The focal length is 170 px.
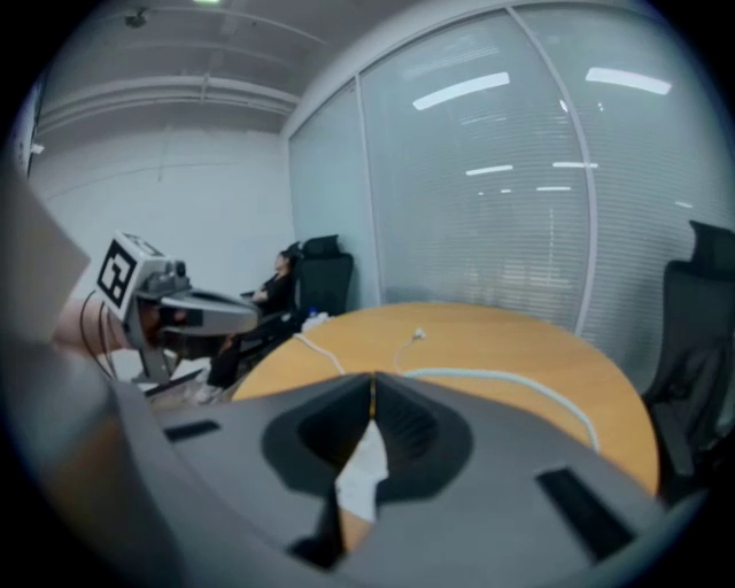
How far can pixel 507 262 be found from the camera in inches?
24.56

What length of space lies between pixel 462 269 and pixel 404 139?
29.94 inches

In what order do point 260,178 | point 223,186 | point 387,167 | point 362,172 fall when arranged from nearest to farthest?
point 387,167 → point 362,172 → point 223,186 → point 260,178

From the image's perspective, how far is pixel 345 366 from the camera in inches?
16.20

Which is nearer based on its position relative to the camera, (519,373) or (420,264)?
(519,373)

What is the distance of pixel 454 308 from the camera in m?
0.73

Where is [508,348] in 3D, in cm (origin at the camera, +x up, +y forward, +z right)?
(-16.4, 39.7, 38.1)

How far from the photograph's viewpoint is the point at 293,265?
1.57m

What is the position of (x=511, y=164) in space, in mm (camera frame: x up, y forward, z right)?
(511, 495, 570)

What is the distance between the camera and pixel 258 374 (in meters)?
0.38

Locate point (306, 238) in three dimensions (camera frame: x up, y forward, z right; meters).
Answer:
(0.507, 1.594, -0.641)

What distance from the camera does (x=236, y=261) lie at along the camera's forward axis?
1.44 m

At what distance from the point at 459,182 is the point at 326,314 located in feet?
3.72

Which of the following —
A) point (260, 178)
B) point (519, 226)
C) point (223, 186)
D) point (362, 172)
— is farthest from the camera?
point (260, 178)

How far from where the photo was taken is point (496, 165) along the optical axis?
53.7 cm

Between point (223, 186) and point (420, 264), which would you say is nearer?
point (420, 264)

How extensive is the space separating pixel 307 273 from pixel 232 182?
130.3 cm

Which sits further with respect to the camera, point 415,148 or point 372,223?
point 372,223

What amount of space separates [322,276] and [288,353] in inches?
32.95

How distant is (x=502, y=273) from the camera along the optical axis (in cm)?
64.8

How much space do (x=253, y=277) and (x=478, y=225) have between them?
1.91 metres

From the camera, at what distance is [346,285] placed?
117.7 cm

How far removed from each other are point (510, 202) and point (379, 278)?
81.4cm
